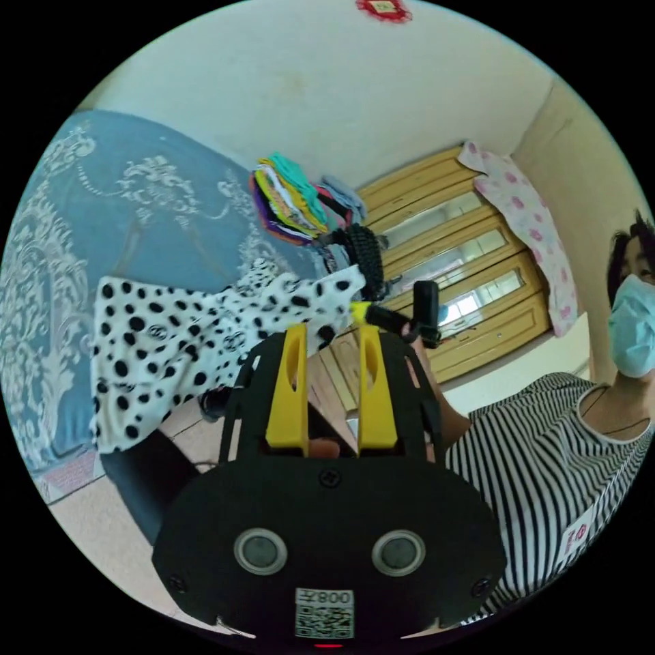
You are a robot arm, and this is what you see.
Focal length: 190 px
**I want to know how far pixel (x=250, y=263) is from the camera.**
About 817 mm.

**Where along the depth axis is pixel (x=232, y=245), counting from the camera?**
About 753 mm.

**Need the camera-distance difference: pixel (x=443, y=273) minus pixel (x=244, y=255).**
About 1102 mm.

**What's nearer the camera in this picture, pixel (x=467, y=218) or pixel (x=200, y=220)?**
Pixel (x=200, y=220).

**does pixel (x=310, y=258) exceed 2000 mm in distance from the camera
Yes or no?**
No.

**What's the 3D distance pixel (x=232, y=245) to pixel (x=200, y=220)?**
About 187 mm.

